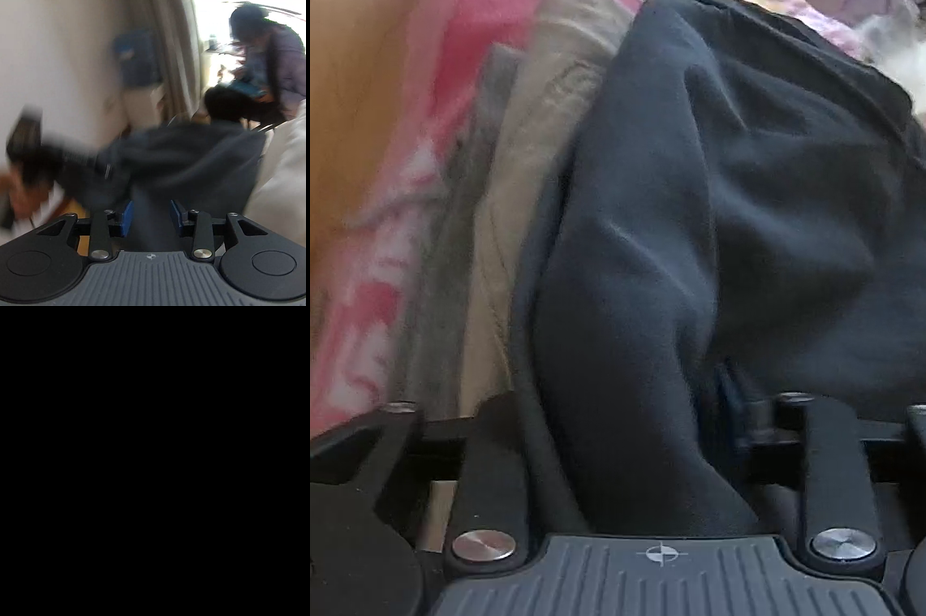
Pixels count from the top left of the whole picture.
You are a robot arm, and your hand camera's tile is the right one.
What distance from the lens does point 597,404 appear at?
0.312ft

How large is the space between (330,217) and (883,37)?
1.459 meters

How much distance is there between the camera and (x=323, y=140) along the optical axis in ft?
2.077

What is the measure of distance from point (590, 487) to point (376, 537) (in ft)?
0.117

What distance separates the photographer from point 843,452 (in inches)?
3.26

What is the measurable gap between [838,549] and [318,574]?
0.057 m

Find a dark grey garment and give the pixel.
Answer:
(767, 197)

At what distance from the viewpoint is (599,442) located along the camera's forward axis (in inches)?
3.65

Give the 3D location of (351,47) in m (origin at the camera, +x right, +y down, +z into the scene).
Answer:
(-0.347, -0.318, 0.669)

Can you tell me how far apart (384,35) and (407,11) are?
0.059 m

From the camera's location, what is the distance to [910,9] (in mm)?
1350

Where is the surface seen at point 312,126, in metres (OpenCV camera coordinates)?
(-0.362, -0.200, 0.626)

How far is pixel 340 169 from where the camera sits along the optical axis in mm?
645

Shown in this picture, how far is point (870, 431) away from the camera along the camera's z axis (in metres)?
0.091

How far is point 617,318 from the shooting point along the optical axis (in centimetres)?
10.1
